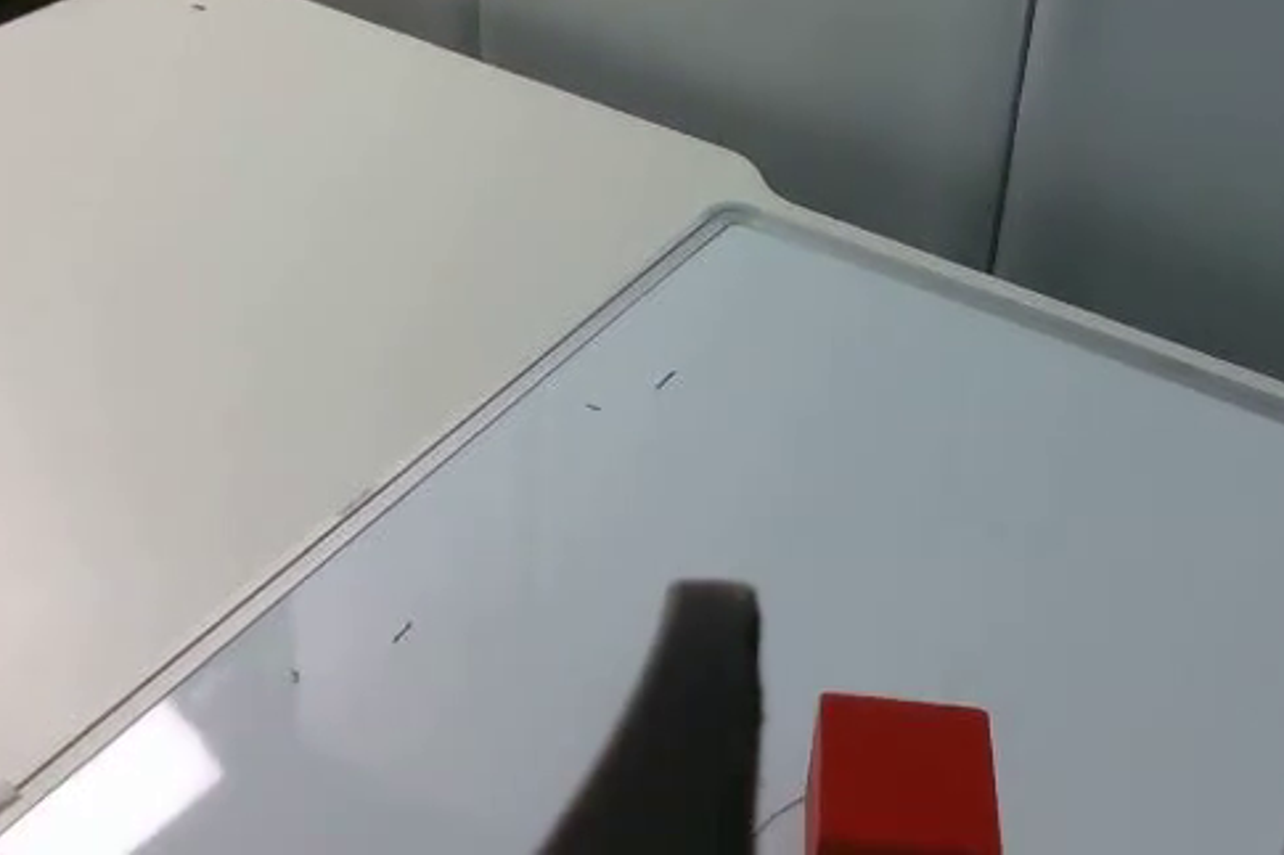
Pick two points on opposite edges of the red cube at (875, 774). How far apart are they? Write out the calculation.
True span: about 5.0 cm
Endpoints: (811, 774), (991, 774)
Span in pixels = 991 - 811 = 180 px
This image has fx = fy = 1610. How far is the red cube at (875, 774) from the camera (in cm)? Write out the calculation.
Depth = focal length * true span / span in pixels = 1610 * 5.0 / 180 = 44.7 cm
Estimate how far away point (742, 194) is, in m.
0.902
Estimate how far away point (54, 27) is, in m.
1.055
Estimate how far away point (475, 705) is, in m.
0.596
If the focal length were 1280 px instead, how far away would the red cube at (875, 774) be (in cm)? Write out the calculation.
Depth = focal length * true span / span in pixels = 1280 * 5.0 / 180 = 35.6 cm
